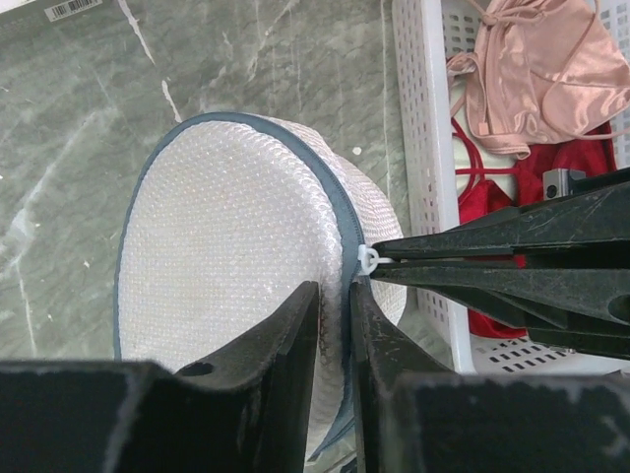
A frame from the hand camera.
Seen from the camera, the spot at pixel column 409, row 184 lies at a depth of 0.342 meters.
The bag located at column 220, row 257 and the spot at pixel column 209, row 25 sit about 0.204 meters from each other.
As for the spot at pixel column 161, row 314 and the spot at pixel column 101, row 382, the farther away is the spot at pixel column 161, row 314.
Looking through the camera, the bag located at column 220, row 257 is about 0.180 meters away.
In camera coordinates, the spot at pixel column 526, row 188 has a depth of 0.346 meters.
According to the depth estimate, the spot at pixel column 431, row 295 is 0.316 meters from the camera.
